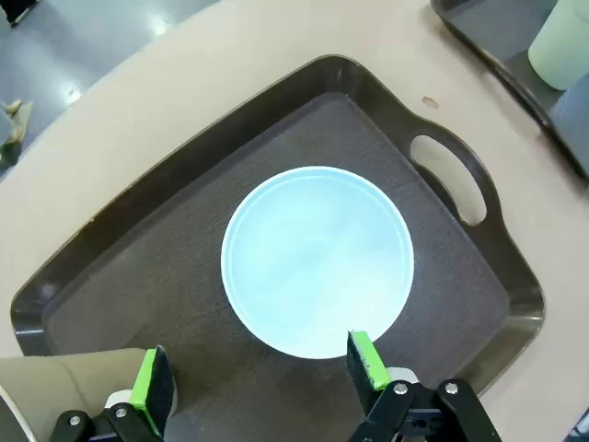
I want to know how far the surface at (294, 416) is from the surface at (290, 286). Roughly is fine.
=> 11cm
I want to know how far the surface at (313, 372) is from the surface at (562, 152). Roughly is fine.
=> 33cm
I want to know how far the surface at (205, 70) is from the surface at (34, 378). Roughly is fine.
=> 29cm
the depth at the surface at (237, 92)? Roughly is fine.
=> 28cm
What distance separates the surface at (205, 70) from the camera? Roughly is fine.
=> 29cm
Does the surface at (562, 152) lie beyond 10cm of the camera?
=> yes
